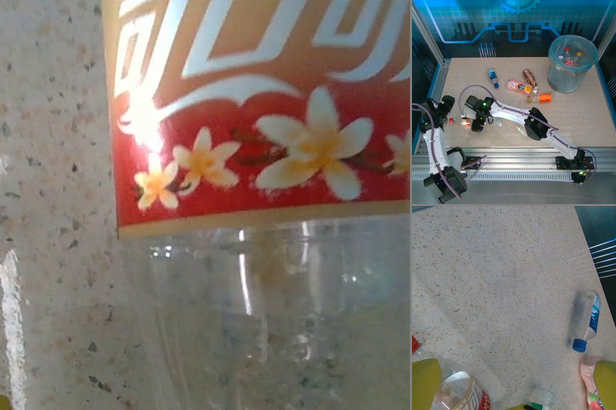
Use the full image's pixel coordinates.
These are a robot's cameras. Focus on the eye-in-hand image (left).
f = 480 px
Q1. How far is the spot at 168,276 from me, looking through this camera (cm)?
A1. I'd estimate 12.8 cm.

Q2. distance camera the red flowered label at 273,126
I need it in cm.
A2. It's 6.7 cm away.

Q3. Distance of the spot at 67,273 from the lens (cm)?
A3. Depth: 12.9 cm.

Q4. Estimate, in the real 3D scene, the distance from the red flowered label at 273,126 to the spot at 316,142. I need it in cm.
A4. The distance is about 0.6 cm.

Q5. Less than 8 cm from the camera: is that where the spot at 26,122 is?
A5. no

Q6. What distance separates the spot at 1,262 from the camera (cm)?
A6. 13.0 cm from the camera.

